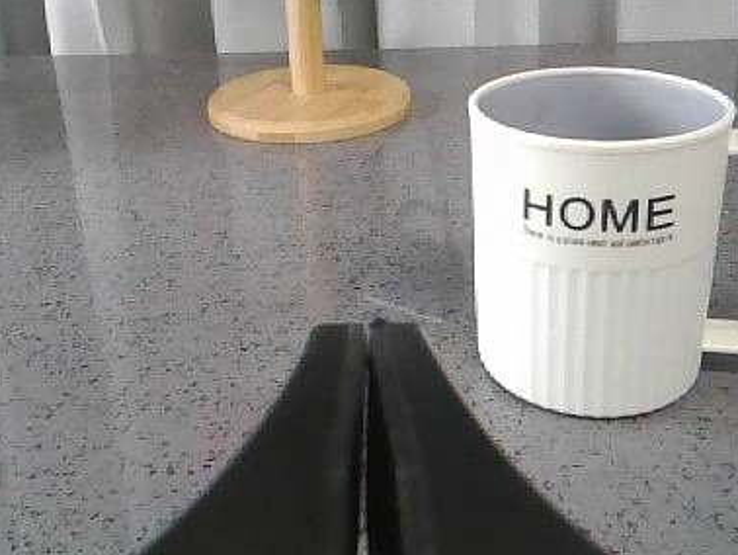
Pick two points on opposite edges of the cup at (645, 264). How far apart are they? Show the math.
True size ~ 11.6 cm
Opposite edges: (639, 71), (651, 408)
Size in pixels = sqrt((651 - 639)**2 + (408 - 71)**2) = 337 px
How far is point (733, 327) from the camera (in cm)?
33.7
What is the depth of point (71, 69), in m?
0.740
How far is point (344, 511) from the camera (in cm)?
7.5
